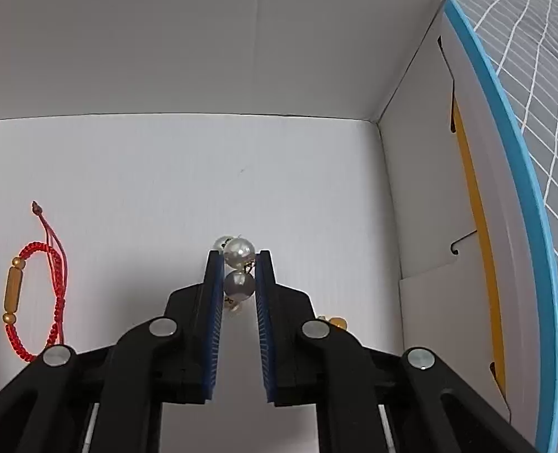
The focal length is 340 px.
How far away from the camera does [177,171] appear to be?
20.5 centimetres

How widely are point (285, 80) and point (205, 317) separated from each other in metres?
0.157

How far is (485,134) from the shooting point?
0.116 m

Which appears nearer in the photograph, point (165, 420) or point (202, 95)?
point (165, 420)

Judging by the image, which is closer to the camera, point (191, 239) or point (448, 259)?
point (448, 259)

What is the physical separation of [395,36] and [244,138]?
0.377ft

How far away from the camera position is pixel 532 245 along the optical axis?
0.307ft

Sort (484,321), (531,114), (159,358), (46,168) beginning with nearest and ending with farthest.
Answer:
1. (159,358)
2. (484,321)
3. (46,168)
4. (531,114)

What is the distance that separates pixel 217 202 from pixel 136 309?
0.080 meters

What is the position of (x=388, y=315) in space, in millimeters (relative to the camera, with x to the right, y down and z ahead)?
(66, 55, 194)

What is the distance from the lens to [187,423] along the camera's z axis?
0.164 metres

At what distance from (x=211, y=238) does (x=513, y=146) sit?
0.527 feet

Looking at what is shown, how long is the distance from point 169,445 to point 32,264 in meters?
0.138

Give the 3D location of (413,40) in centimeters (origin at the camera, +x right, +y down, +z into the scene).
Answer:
(7.7, -9.9, 15.8)

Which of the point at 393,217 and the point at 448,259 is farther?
the point at 393,217

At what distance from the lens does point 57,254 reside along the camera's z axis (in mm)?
179

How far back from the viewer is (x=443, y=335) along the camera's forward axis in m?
0.150

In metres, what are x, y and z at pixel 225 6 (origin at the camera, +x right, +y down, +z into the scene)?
(-0.024, -0.104, 0.138)

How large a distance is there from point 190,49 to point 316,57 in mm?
70

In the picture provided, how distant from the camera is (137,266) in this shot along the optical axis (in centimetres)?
18.5

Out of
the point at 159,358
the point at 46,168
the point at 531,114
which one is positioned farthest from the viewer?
the point at 531,114

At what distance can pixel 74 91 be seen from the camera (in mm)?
183

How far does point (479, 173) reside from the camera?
12.2 cm
